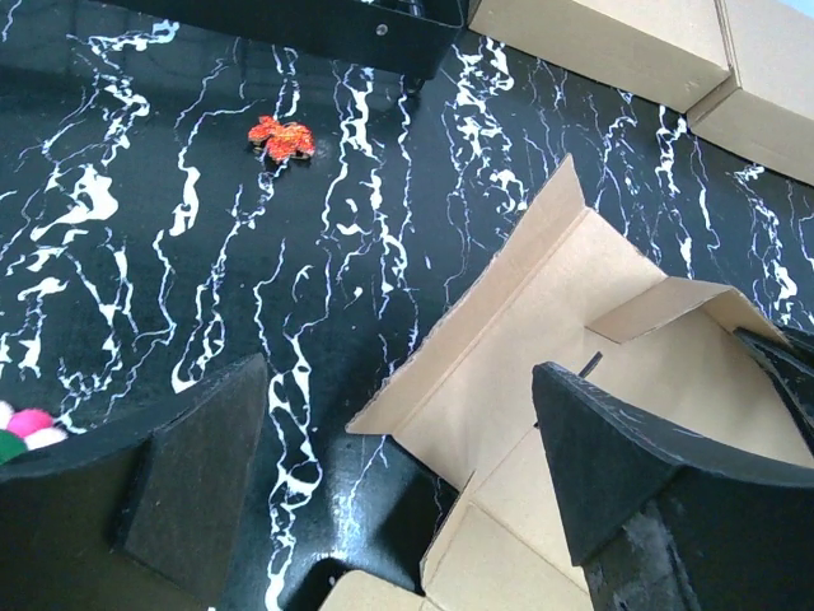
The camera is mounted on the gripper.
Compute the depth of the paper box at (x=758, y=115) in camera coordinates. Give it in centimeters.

The camera is 50.0 cm from the paper box at (x=758, y=115).

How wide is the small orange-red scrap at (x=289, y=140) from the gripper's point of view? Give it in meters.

0.047 m wide.

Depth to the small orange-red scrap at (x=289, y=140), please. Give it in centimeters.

About 35.3 cm.

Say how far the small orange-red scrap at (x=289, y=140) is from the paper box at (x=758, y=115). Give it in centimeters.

47.2 cm

